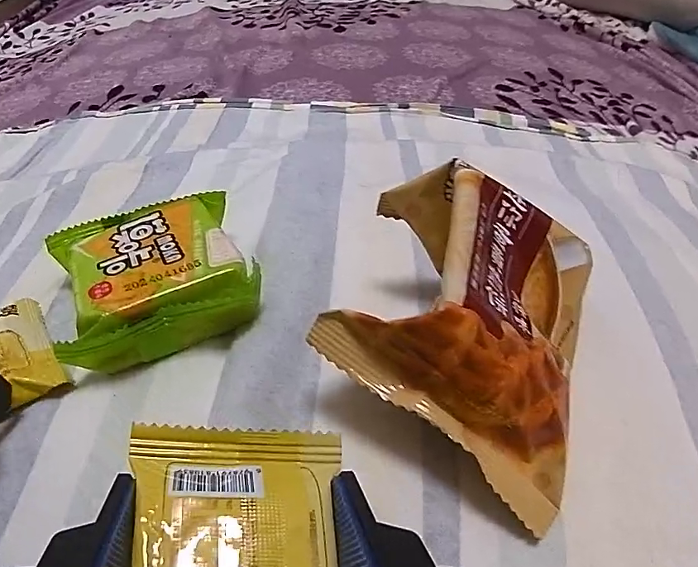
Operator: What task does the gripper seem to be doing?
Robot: Picking up a packaged snack
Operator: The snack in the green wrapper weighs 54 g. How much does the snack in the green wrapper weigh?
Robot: 54 g
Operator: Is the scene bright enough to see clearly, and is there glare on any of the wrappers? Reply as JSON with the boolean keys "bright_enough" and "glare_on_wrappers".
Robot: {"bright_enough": true, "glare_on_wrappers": true}
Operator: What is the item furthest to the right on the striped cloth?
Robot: A pastry in a brown wrapper
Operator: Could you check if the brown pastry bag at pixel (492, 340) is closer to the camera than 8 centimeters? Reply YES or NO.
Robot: NO
